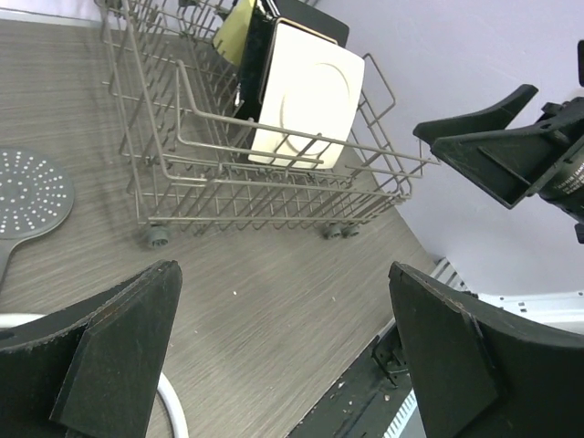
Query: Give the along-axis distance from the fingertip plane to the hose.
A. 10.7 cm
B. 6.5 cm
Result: B
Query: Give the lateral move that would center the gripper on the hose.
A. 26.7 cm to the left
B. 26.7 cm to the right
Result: A
